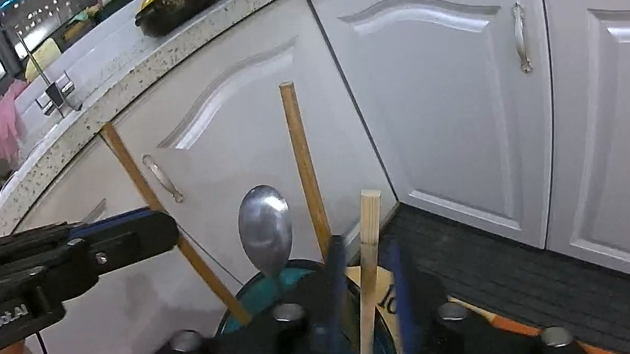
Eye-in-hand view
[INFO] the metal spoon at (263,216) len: 5.1cm
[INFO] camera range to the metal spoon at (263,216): 17.8cm
